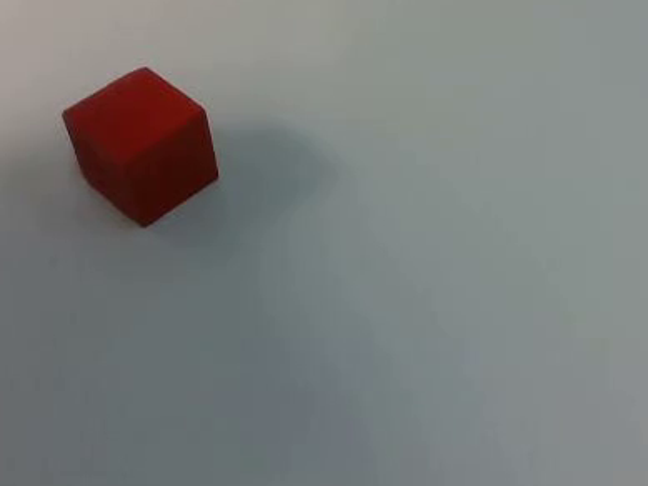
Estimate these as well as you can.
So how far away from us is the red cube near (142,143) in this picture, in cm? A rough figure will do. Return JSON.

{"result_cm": 48}

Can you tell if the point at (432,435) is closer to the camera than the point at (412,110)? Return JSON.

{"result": true}

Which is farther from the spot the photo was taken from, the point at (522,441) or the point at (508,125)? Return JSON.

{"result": "point at (508,125)"}

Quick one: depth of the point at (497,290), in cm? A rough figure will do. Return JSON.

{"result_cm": 48}

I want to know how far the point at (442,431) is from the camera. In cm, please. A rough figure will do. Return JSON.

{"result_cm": 43}

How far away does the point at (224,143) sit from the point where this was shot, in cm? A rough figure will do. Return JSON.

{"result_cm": 55}

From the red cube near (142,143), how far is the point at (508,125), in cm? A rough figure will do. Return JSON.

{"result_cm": 20}

